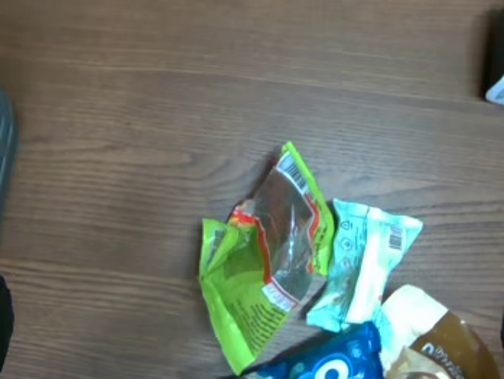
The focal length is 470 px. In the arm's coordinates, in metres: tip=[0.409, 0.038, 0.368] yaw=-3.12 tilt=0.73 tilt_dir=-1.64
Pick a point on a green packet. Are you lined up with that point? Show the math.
Green packet: at (264, 249)
Going straight down, the gripper lands at: (220, 273)
Offset right in the image ~ 0.037 m
Offset up in the image ~ 0.021 m
Image right, in the arm's axes = (cos(yaw), sin(yaw)) = (cos(-3.12), sin(-3.12)) = (-1.000, -0.022)
Image up, in the arm's axes = (-sin(yaw), cos(yaw)) = (0.022, -1.000)
Move = offset right * image right + offset up * image up = 0.037 * (-1.000, -0.022) + 0.021 * (0.022, -1.000) = (-0.037, -0.022) m
Target = tip + move = (0.409, 0.038) + (-0.037, -0.022) = (0.372, 0.016) m
Distance to move = sqrt((-0.037)**2 + (-0.022)**2) = 0.043 m
Lined up (within 0.02 m)? 0.043 >= 0.02, so no
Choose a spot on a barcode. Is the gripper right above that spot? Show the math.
Barcode: at (396, 240)
Going straight down, the gripper lands at: (220, 273)
Offset right in the image ~ 0.165 m
Offset up in the image ~ 0.030 m
Image right, in the arm's axes = (cos(yaw), sin(yaw)) = (cos(-3.12), sin(-3.12)) = (-1.000, -0.022)
Image up, in the arm's axes = (-sin(yaw), cos(yaw)) = (0.022, -1.000)
Move = offset right * image right + offset up * image up = 0.165 * (-1.000, -0.022) + 0.030 * (0.022, -1.000) = (-0.164, -0.034) m
Target = tip + move = (0.409, 0.038) + (-0.164, -0.034) = (0.245, 0.004) m
Distance to move = sqrt((-0.164)**2 + (-0.034)**2) = 0.167 m
Lined up (within 0.02 m)? 0.167 >= 0.02, so no
